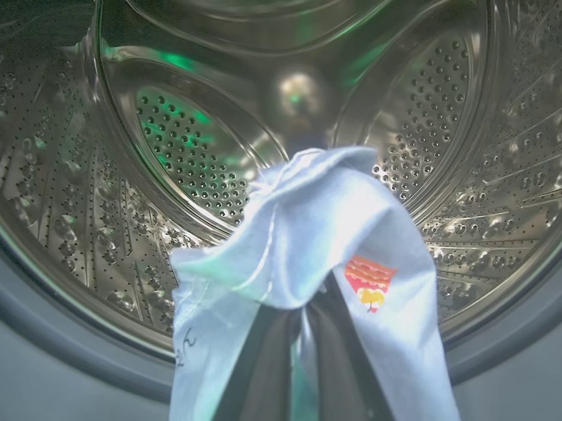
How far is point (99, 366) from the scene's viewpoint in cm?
15.6

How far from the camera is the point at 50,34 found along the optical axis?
250 millimetres

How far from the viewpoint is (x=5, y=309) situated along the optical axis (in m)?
0.139

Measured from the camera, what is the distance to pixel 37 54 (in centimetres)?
24.4

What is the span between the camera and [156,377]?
0.166m

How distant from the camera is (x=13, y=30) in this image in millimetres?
219

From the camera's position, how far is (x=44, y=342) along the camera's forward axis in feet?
0.477

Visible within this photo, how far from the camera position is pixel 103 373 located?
15.5cm
